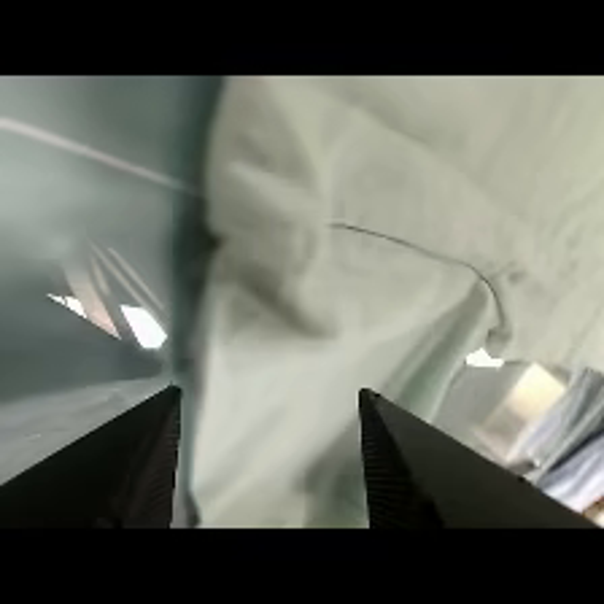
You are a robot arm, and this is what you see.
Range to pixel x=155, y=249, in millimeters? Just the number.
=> 144
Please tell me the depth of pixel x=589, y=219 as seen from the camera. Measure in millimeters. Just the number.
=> 330
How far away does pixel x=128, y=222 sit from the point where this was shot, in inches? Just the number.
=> 5
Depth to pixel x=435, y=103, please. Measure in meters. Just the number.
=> 0.18
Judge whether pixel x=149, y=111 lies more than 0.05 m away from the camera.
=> Yep
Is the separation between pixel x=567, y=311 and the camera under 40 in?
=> Yep
